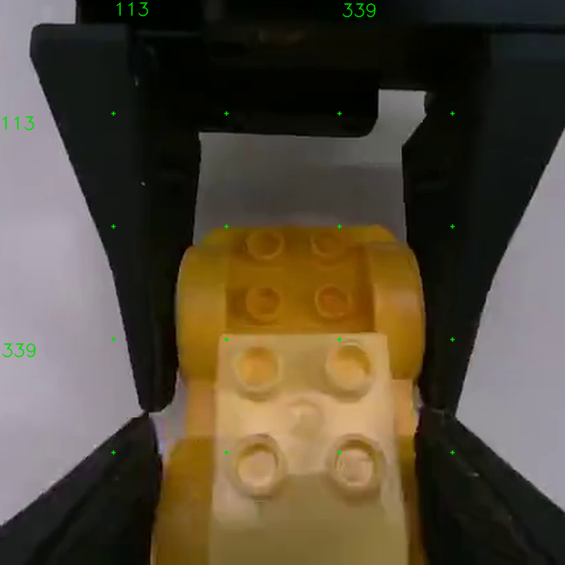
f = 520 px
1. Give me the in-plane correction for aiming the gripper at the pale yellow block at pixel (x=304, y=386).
3 mm right, 9 mm up.
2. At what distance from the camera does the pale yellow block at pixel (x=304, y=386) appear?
95 mm.
